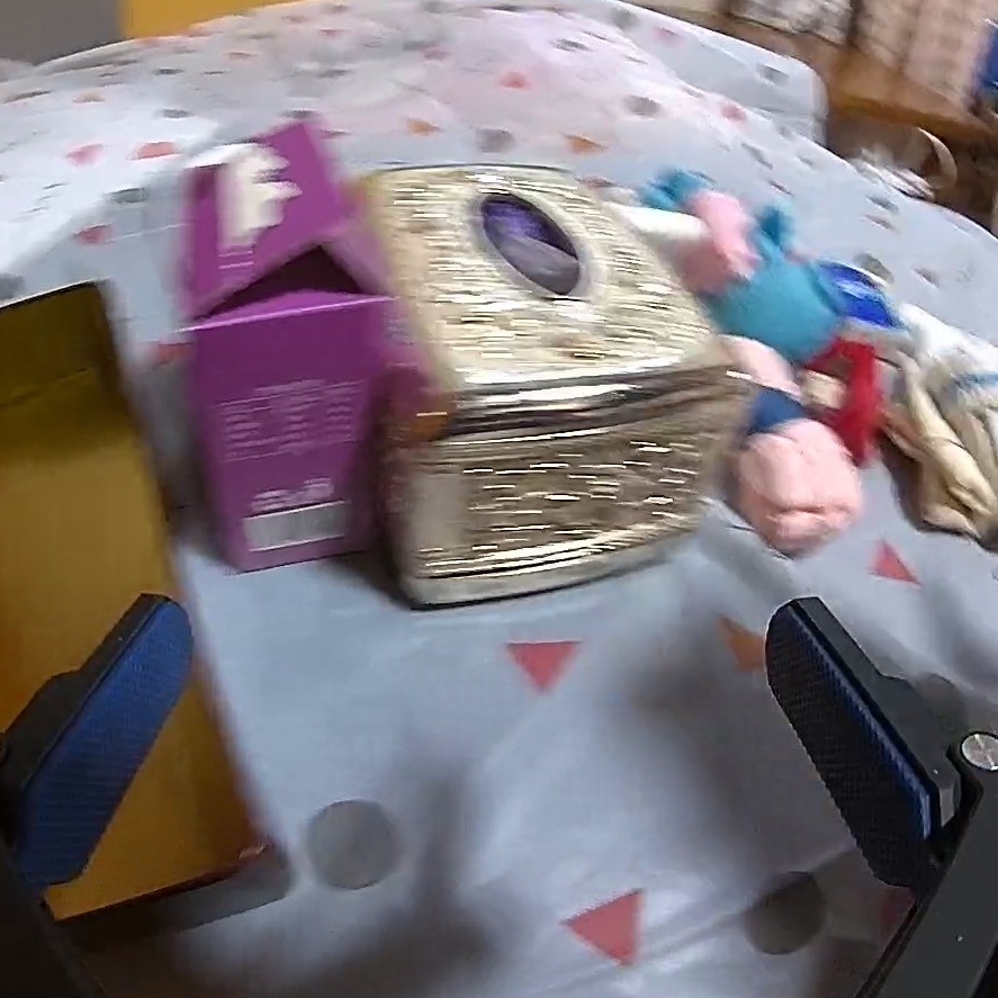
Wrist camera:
Is the purple carton located at (286, 287) over 0.033 m wide? (yes/no)
Answer: Yes
If the gold tissue box located at (567, 424) were picked up and set down at the purple carton located at (286, 287), which way would it have moved across the image: left or right?
Answer: left
